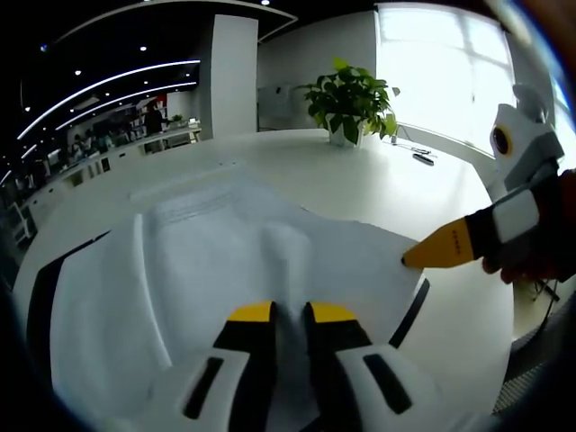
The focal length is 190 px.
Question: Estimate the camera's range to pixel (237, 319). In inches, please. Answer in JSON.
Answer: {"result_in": 3.4}

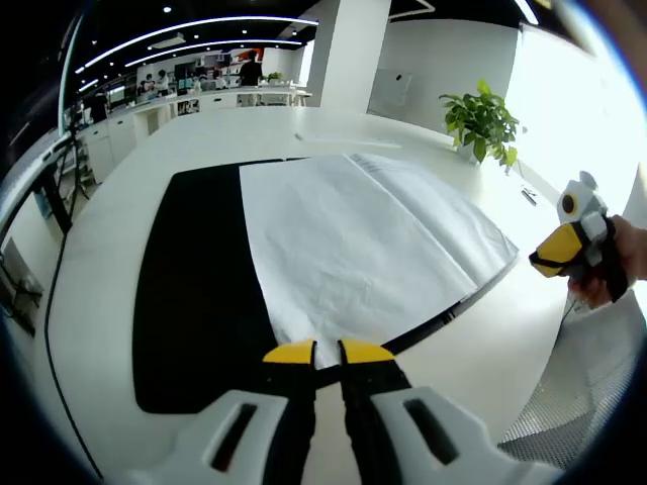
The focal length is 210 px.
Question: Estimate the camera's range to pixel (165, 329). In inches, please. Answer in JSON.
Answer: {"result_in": 4.3}

